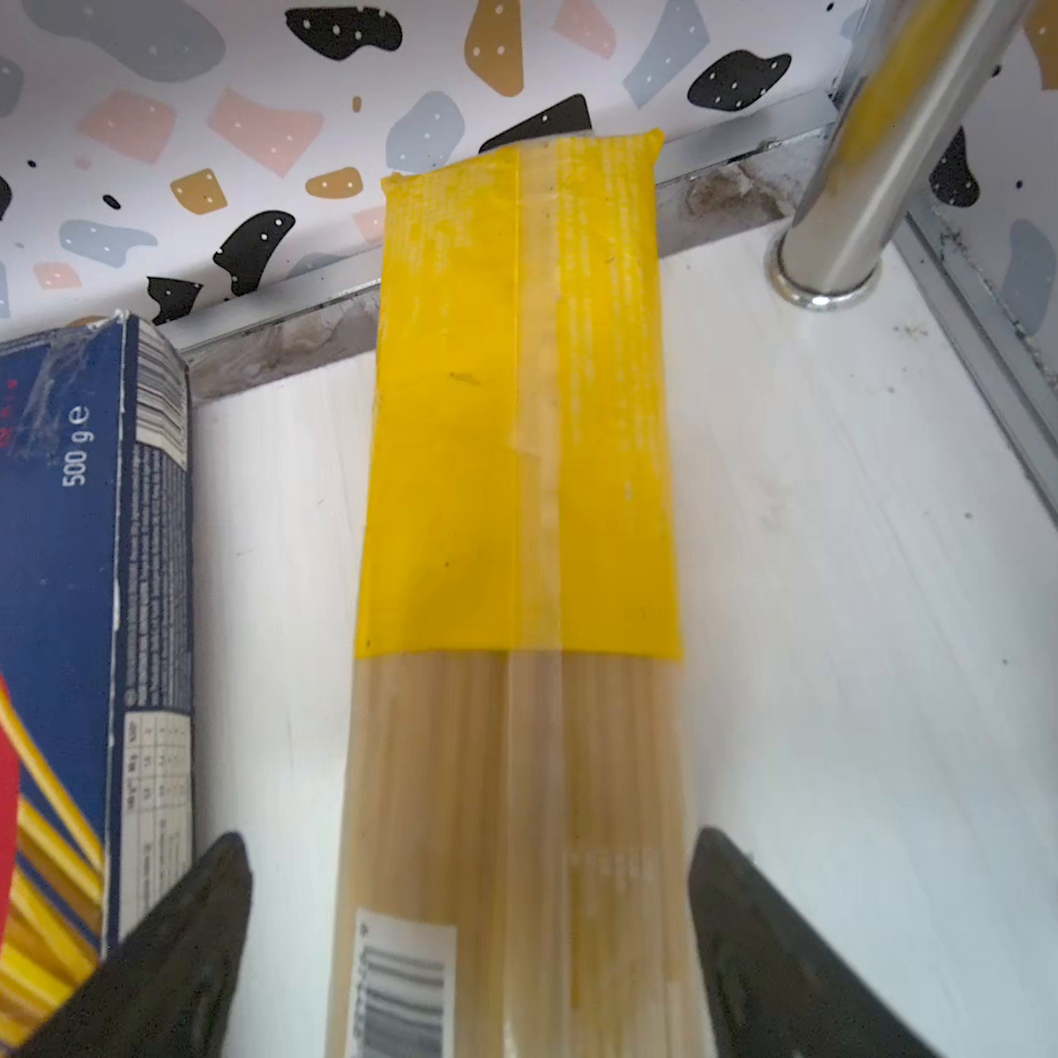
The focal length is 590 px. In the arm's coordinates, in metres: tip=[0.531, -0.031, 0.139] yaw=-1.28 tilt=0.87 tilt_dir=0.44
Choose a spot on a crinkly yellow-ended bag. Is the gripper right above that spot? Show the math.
Crinkly yellow-ended bag: at (516, 942)
Spot straight below the gripper: (495, 851)
Gap right in the image ≈ 0.004 m
Gap up in the image ≈ -0.014 m
Image right, in the arm's axes = (cos(yaw), sin(yaw)) = (cos(-1.28), sin(-1.28)) = (0.287, -0.958)
Image up, in the arm's axes = (-sin(yaw), cos(yaw)) = (0.958, 0.287)
Move = gap right × image right + gap up × image up = 0.004 × (0.287, -0.958) + (-0.014) × (0.958, 0.287) = (-0.012, -0.008) m
Target = tip + move = (0.531, -0.031) + (-0.012, -0.008) = (0.519, -0.039) m
Length of the move = √((-0.012)² + (-0.008)²) = 0.014 m
Lined up (within 0.02 m)? 0.014 < 0.02, so yes
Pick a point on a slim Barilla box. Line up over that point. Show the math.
Slim Barilla box: at (22, 817)
Spot straight below the gripper: (495, 851)
Gap right in the image ≈ -0.098 m
Gap up in the image ≈ 0.004 m
Image right, in the arm's axes = (cos(yaw), sin(yaw)) = (cos(-1.28), sin(-1.28)) = (0.287, -0.958)
Image up, in the arm's axes = (-sin(yaw), cos(yaw)) = (0.958, 0.287)
Move = gap right × image right + gap up × image up = -0.098 × (0.287, -0.958) + 0.004 × (0.958, 0.287) = (-0.024, 0.095) m
Target = tip + move = (0.531, -0.031) + (-0.024, 0.095) = (0.507, 0.064) m
Length of the move = √((-0.024)² + 0.095²) = 0.098 m
Lined up before the move (within 0.02 m)? 0.098 ≥ 0.02, so no
